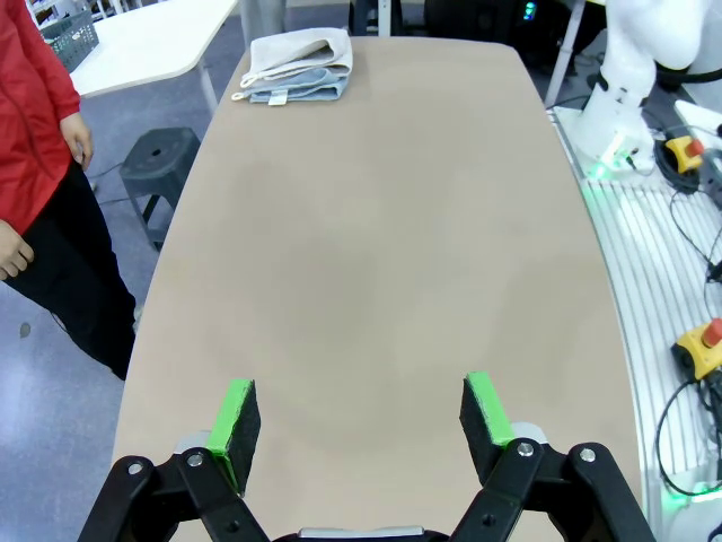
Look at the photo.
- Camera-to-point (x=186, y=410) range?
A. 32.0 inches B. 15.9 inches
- B.
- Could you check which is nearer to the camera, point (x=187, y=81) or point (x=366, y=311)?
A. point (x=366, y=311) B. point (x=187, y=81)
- A.
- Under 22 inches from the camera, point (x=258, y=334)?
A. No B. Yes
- B.
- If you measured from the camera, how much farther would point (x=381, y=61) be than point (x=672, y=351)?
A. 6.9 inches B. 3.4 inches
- A.
